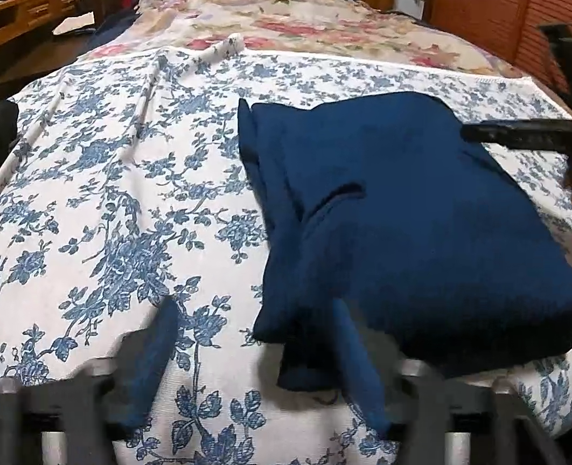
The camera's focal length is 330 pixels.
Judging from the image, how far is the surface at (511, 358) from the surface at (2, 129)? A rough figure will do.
It's about 510 mm.

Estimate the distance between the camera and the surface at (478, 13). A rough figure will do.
Around 1072 mm.

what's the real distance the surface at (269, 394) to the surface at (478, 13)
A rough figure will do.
1659 mm

